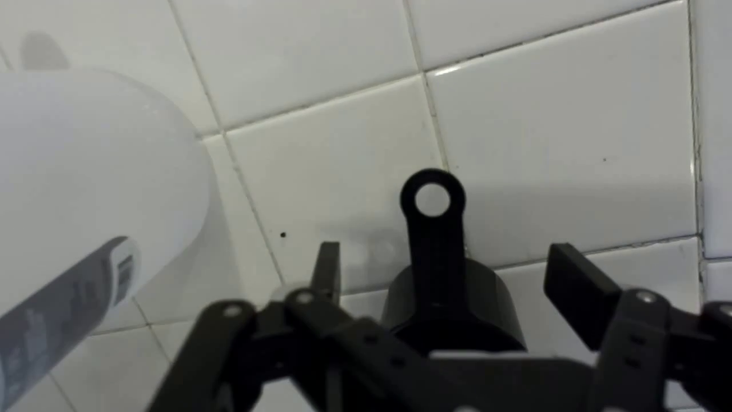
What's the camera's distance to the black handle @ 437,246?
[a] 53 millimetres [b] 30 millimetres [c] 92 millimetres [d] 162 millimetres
[d]

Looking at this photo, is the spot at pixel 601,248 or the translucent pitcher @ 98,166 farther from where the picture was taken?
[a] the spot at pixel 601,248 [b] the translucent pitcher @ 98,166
[a]

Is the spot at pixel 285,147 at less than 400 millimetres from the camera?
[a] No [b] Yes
[b]

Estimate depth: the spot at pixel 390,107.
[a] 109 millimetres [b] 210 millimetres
[b]

